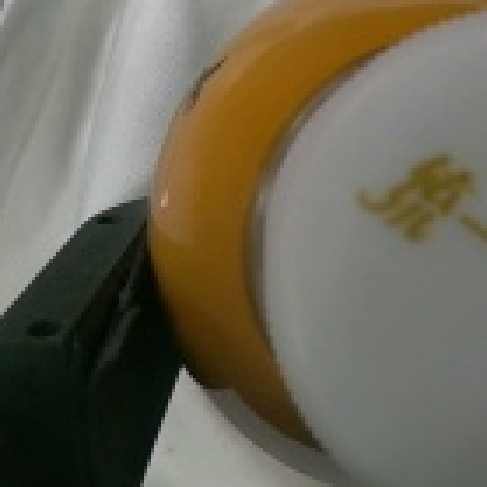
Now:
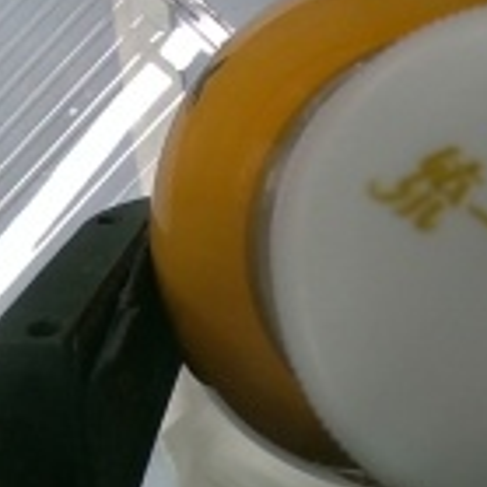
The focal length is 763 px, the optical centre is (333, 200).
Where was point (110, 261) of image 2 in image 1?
on the gripper
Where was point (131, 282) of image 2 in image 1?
on the gripper
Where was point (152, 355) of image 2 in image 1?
on the gripper
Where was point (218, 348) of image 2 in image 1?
on the gripper
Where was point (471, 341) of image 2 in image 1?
moved
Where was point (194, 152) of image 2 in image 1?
moved
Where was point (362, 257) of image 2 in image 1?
moved
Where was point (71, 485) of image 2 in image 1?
on the gripper
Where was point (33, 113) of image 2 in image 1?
out of view
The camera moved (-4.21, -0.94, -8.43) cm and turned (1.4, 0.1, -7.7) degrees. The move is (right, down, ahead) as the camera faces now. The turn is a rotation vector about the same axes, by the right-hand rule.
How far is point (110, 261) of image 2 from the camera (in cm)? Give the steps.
Same point in image 1: it moves with the camera, so can't triangulate
Estimated depth ≈ 8.4 cm
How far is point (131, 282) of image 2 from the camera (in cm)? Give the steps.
Same point in image 1: it moves with the camera, so can't triangulate
Estimated depth ≈ 8.4 cm
